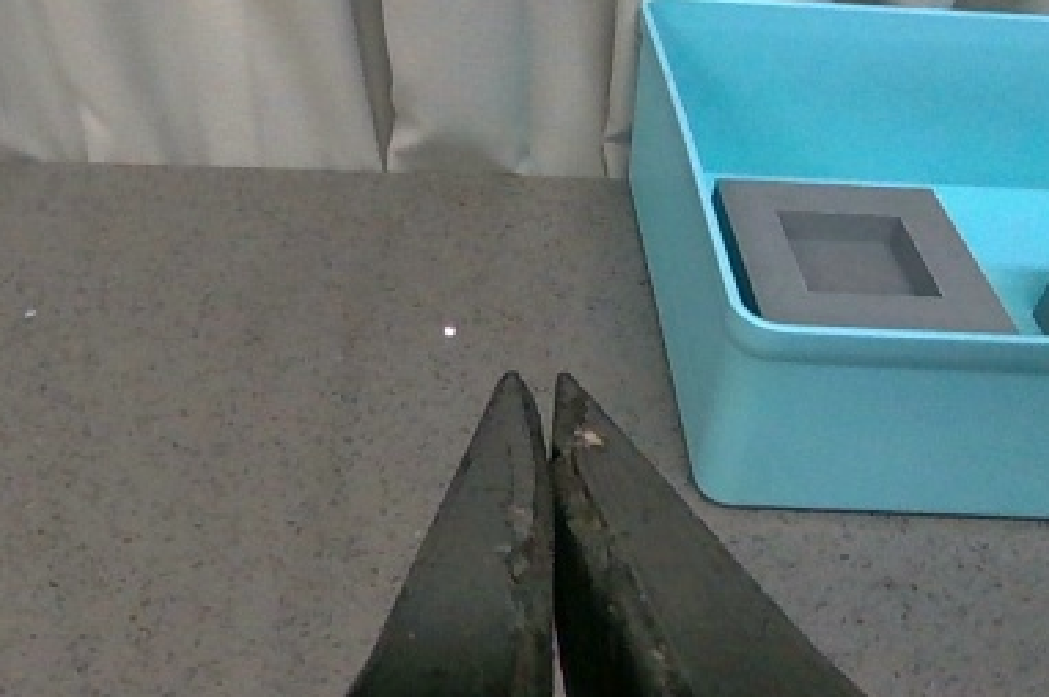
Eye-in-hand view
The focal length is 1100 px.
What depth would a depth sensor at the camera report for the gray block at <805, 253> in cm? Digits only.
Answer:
42.8
